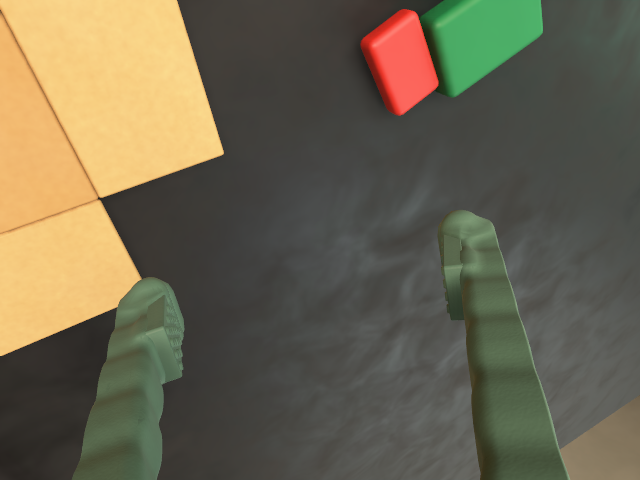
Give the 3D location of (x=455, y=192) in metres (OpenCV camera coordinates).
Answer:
(0.123, -0.043, 0.423)

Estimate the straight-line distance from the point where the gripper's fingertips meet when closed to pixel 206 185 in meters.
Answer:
0.161

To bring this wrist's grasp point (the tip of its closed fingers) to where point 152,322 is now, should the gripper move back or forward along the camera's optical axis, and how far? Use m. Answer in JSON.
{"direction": "back", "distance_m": 0.033}

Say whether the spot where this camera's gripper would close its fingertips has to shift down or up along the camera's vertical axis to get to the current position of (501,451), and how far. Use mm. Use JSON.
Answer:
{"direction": "down", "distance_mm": 20}

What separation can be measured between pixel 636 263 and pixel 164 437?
0.670m

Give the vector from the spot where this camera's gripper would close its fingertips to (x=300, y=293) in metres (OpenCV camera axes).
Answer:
(-0.012, 0.033, 0.225)

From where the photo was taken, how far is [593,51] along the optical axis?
1.353 feet

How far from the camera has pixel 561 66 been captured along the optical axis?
404mm

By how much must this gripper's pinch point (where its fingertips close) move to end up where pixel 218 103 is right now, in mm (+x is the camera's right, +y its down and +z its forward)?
(-58, -96, 112)

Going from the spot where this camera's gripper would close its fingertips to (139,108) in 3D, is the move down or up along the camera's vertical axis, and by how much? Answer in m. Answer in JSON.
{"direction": "up", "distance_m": 0.087}

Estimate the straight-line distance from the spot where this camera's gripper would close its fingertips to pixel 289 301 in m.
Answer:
0.229

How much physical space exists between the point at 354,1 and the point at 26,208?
0.231m

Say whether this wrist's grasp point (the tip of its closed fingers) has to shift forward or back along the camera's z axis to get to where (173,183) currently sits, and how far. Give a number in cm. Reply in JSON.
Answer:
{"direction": "forward", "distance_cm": 12.5}

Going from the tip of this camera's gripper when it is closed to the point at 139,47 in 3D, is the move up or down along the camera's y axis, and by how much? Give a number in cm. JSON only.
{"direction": "up", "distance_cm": 11.5}

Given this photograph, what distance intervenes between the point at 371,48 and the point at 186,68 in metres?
0.116

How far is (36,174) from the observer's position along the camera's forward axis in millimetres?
255

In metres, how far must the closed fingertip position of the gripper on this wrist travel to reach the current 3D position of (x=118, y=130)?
0.160

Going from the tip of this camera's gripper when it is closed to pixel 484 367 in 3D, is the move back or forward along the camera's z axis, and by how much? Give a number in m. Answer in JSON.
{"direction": "back", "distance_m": 0.082}

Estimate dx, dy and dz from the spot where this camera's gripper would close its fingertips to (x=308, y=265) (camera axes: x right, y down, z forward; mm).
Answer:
(-5, 9, 213)

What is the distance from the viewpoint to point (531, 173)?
46.0cm
